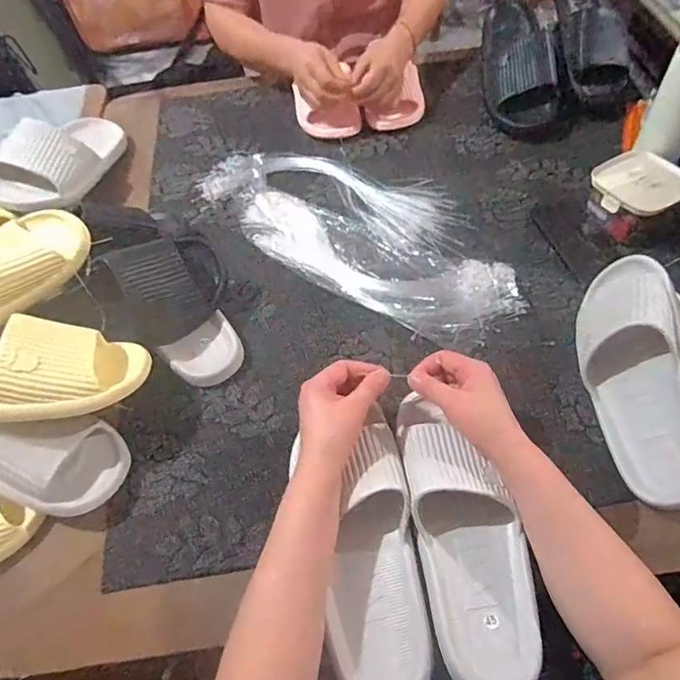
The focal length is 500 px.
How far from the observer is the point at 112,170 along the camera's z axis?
0.874 meters

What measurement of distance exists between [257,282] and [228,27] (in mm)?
537

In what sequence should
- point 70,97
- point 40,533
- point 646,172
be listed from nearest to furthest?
point 40,533 < point 646,172 < point 70,97

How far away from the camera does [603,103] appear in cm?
81.4

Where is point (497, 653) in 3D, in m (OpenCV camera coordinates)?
(0.135, 0.268, 0.404)

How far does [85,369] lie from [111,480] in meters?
0.125

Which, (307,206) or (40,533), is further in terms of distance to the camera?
(307,206)

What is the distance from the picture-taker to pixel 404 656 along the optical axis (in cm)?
41.2

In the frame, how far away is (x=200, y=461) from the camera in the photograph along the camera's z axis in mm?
565

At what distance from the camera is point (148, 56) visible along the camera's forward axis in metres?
2.376

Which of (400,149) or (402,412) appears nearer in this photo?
(402,412)

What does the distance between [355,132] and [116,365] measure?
1.864ft

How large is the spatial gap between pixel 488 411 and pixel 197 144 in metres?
0.721

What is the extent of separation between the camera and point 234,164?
84.7 centimetres

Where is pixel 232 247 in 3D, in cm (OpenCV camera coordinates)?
(-15.9, -13.6, 76.1)

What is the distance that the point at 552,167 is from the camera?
0.801 m

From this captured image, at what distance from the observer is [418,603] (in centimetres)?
43.8

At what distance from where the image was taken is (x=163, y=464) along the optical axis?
56.5 centimetres

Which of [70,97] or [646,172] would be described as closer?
[646,172]

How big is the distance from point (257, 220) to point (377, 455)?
435 millimetres

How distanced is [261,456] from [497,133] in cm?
65.6

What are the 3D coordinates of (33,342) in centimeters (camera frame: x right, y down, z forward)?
(-29.9, 0.4, 50.5)

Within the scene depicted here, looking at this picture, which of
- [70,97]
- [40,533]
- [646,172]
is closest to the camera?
[40,533]
